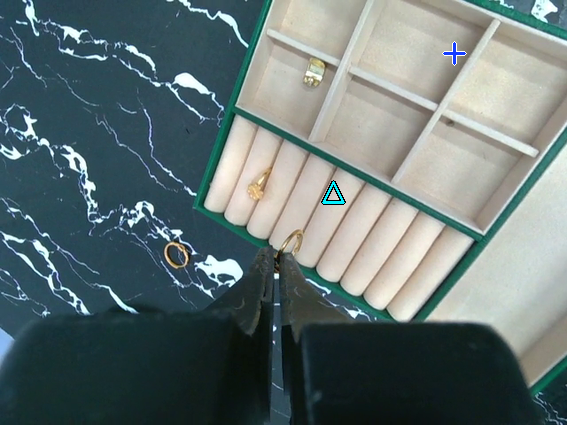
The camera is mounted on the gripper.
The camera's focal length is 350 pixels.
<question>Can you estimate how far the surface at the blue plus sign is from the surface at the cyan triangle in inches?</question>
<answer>3.4 inches</answer>
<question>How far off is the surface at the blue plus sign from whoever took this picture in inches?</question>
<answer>6.3 inches</answer>
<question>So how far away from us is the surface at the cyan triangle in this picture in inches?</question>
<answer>7.3 inches</answer>
